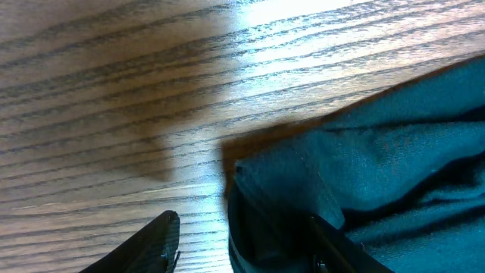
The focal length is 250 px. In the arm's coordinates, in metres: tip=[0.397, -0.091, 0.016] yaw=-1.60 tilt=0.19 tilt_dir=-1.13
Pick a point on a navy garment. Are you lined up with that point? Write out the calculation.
Navy garment: pixel (381, 171)
Going straight down, the gripper lands at: (235, 201)
Error right in the picture ≈ 0.069 m
Error up in the picture ≈ 0.009 m
Picture right, in the arm's axes = (cos(yaw), sin(yaw)) = (cos(-1.60), sin(-1.60)) = (-0.029, -1.000)
Picture up, in the arm's axes = (-sin(yaw), cos(yaw)) = (1.000, -0.029)
Move = error right · picture right + error up · picture up = 0.069 · (-0.029, -1.000) + 0.009 · (1.000, -0.029) = (0.007, -0.069) m
New position = tip + move = (0.397, -0.091) + (0.007, -0.069) = (0.404, -0.160) m
Distance to move = √(0.007² + (-0.069)²) = 0.069 m
Lined up (within 0.02 m)? 0.069 ≥ 0.02, so no
